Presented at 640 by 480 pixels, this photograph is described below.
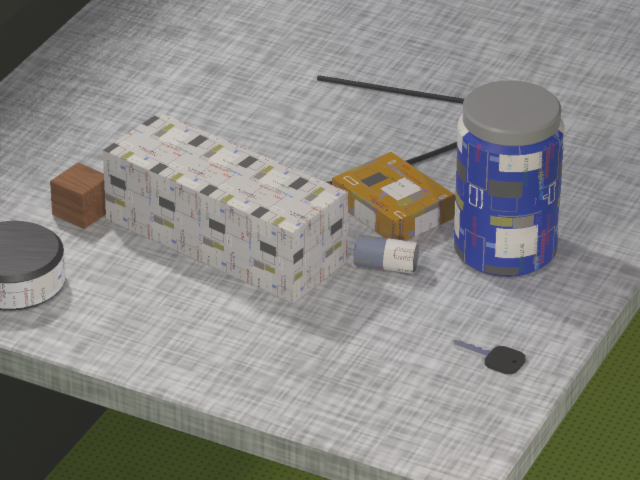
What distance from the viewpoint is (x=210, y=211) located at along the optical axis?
231.6 centimetres

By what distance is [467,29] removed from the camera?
266.0 cm

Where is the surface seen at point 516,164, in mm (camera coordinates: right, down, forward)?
(156, -60, 2267)

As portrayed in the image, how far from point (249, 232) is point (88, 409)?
2.849 ft

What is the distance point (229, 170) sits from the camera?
233.8cm

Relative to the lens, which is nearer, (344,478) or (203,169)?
(344,478)

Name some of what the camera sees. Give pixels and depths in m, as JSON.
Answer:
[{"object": "key", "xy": [496, 357], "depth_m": 2.243}, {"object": "jar", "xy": [508, 178], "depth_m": 2.275}]

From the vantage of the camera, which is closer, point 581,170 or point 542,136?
point 542,136

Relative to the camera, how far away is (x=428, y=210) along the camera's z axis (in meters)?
2.380

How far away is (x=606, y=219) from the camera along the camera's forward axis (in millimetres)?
2406

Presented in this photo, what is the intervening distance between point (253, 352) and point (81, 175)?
249mm

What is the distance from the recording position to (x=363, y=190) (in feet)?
7.863

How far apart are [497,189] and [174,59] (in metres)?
0.450

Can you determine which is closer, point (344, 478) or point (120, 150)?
point (344, 478)

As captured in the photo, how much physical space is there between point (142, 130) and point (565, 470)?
0.876 metres

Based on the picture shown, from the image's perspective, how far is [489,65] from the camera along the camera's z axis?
2.608 meters

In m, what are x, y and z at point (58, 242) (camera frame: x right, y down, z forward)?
(-0.213, 0.002, 2.317)

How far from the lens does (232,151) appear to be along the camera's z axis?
7.747 ft
